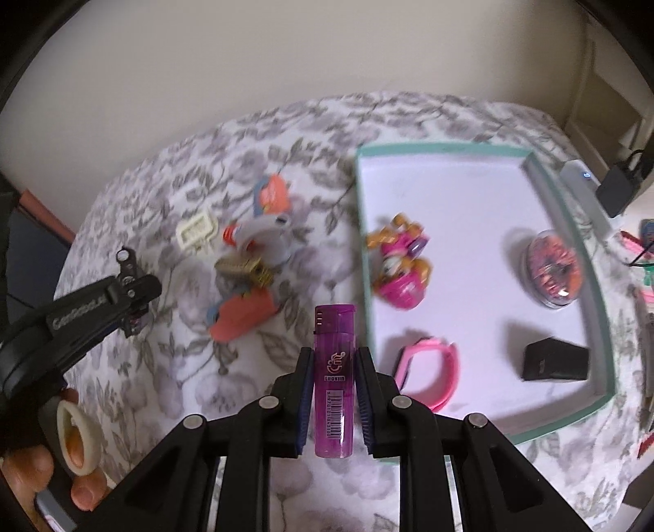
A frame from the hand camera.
Input: How far is the grey floral bedspread at column 172, row 368 away from the purple translucent lighter at column 333, row 377 (metres)? Round it.
Output: 0.21m
Input: How far is the spot at pixel column 490, row 222 away from the tan comb at column 241, row 268 (metres)? Round it.
Output: 0.24m
Input: How far is the spot at pixel column 513, row 403 away from the spot at pixel column 303, row 371 (metres)? Round it.
Output: 0.17m
Input: How far is the spot at pixel column 137, row 314 away from the spot at pixel column 150, row 210 (metres)? Round it.
Output: 0.31m
Input: How far is the spot at pixel column 189, row 386 away from the spot at pixel column 283, row 157 (metres)? Round it.
Output: 0.30m
Input: From the camera, how far is the purple translucent lighter at column 333, row 377 (metres)? Round it.
Output: 0.11m
